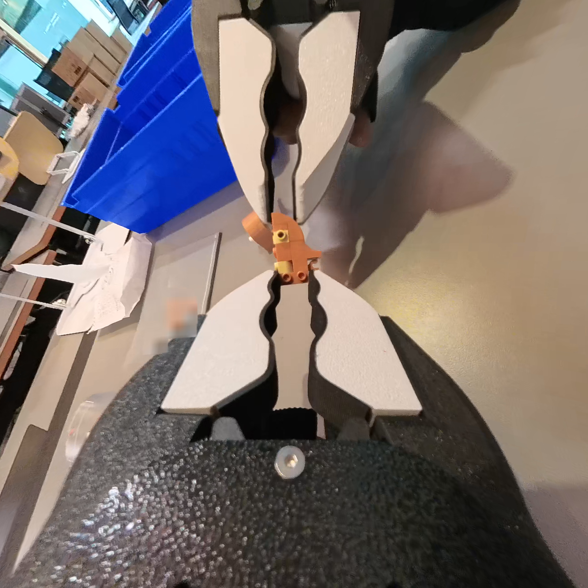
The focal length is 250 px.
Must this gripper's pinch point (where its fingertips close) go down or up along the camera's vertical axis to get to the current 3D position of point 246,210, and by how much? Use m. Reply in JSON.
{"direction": "up", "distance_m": 0.084}

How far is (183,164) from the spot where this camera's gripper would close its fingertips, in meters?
0.232

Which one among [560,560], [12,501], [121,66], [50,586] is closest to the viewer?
[50,586]

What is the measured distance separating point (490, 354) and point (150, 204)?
398 mm

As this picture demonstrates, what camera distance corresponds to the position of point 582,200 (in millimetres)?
129

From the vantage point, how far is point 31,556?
0.133 feet

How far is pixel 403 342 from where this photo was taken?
0.272 feet

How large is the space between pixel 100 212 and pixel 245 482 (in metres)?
0.427

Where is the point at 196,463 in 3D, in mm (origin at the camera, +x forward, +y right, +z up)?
(49, -19, -33)

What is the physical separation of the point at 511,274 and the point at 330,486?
0.489 feet

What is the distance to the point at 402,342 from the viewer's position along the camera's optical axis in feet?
0.270

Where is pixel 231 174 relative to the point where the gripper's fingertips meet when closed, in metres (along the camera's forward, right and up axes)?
(0.158, -0.075, 0.136)

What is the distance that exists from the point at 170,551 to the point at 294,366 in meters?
0.147

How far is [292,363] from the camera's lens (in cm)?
18.5

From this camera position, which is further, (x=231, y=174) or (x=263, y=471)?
(x=231, y=174)

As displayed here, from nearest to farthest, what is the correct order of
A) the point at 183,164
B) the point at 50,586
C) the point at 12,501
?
1. the point at 50,586
2. the point at 183,164
3. the point at 12,501

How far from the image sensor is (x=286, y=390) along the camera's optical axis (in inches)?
7.06

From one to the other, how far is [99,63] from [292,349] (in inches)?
114.96

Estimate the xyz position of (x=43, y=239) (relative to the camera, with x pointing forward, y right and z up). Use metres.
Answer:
(1.292, -1.314, 0.286)

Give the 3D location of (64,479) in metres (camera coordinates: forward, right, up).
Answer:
(0.288, -0.268, -0.217)

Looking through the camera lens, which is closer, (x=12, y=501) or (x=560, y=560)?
(x=560, y=560)

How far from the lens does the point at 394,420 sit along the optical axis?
61 mm

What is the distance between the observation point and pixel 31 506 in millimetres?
304

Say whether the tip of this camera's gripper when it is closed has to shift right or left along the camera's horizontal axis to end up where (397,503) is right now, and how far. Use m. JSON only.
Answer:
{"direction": "right", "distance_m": 0.019}

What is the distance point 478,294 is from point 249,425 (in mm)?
139

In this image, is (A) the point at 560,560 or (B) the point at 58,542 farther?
(A) the point at 560,560

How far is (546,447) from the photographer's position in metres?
0.107
